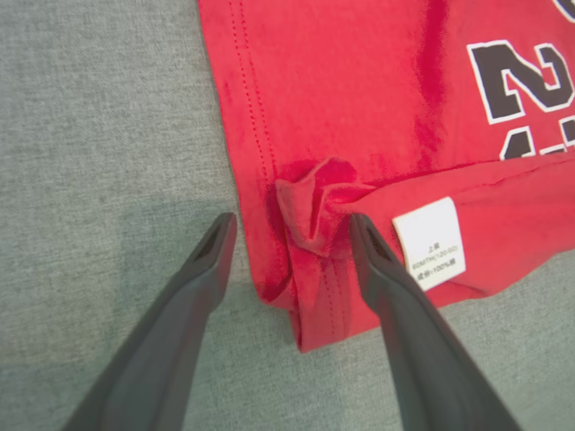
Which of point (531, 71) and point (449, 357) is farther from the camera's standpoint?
point (531, 71)

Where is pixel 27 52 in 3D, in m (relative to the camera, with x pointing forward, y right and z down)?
(0.097, -0.094, -0.059)

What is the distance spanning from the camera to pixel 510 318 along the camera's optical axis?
15.7 centimetres

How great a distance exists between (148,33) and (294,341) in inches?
5.39

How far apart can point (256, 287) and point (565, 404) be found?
0.226m

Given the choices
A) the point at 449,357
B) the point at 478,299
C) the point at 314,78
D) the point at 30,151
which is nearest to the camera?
the point at 449,357

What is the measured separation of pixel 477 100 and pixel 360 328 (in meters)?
0.128

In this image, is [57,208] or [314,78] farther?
[314,78]

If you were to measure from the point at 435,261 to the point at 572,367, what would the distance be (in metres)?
0.160

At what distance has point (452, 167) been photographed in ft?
0.459

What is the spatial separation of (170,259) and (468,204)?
0.418ft

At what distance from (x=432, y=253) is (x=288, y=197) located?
60 mm

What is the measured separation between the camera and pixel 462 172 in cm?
13.2

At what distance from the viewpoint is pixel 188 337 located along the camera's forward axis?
6.8cm

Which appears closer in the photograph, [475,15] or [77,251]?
[77,251]

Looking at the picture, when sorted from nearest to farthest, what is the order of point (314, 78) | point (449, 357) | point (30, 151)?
point (449, 357)
point (30, 151)
point (314, 78)

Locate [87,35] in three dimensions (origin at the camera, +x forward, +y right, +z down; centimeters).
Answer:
(10.3, -7.5, -6.8)

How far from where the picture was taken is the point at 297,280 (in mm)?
114

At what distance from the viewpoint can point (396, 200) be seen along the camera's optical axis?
4.52 inches

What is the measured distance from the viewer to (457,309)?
0.477 ft

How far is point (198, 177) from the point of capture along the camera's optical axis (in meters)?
0.112

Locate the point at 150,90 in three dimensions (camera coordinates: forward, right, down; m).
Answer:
(0.108, -0.053, -0.048)

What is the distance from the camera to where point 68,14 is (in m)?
0.101
